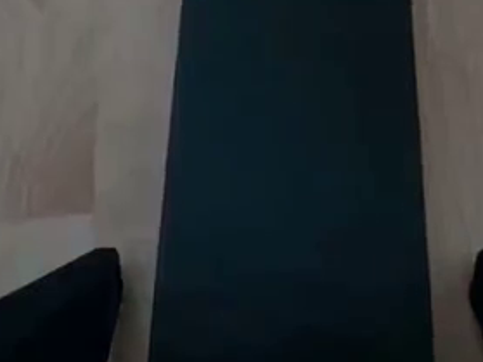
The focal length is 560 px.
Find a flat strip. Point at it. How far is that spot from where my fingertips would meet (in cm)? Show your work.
Where the fingertips would meet: pixel (292, 276), depth ~ 10.9 cm
Flat strip: pixel (289, 127), depth ~ 10.6 cm
Ahead = object depth - fingertip depth = 10.6 - 10.9 = -0.3 cm
Right of the fingertips ~ -0.1 cm
Down from the fingertips ~ -2.9 cm
Straight-line distance = sqrt(ahead**2 + right**2 + down**2) = sqrt((-0.3)**2 + (-0.1)**2 + (-2.9)**2) = 2.9 cm
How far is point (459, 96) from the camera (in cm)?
11.2
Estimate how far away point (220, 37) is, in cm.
11.2
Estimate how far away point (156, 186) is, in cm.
10.7
